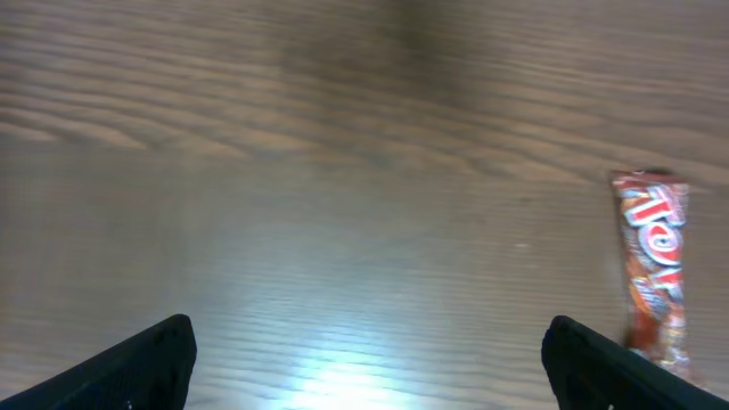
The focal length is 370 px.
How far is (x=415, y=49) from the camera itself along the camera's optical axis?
0.933 feet

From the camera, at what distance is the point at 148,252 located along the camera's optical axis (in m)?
0.27

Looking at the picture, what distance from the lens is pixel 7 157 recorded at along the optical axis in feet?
0.86

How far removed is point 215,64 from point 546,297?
31.1 centimetres

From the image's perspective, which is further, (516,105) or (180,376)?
(516,105)

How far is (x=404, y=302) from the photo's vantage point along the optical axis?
283mm

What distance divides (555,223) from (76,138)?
367mm

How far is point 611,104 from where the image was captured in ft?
0.97

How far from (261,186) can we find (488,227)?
17.6 centimetres

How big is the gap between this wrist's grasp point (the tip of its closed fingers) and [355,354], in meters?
0.20

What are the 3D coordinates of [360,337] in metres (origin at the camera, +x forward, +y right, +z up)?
(0.281, -0.006, -0.100)

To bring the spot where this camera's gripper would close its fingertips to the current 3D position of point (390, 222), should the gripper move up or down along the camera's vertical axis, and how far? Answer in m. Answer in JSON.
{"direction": "up", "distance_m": 0.021}

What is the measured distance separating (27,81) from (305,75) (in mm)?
199

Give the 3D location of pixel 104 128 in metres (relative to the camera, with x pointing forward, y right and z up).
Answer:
(0.268, -0.193, 0.057)

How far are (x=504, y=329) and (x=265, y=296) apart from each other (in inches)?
7.30

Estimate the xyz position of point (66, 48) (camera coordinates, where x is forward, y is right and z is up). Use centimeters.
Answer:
(26.6, -21.9, 11.5)

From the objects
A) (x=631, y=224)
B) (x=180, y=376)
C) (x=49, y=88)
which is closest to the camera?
(x=180, y=376)

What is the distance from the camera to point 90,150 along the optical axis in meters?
0.27

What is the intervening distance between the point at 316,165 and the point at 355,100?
58 millimetres

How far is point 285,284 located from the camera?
0.28 m

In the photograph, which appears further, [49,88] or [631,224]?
[631,224]

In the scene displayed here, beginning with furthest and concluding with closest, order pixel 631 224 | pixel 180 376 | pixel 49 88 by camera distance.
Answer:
pixel 631 224
pixel 49 88
pixel 180 376

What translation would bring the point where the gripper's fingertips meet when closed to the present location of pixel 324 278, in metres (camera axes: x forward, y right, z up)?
(0.184, -0.032, -0.021)

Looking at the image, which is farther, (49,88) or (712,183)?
(712,183)

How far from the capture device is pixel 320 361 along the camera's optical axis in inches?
10.96

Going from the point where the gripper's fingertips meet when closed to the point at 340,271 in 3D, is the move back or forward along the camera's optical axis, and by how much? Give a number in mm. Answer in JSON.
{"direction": "forward", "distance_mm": 185}

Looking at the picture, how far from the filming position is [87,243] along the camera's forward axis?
26.7cm
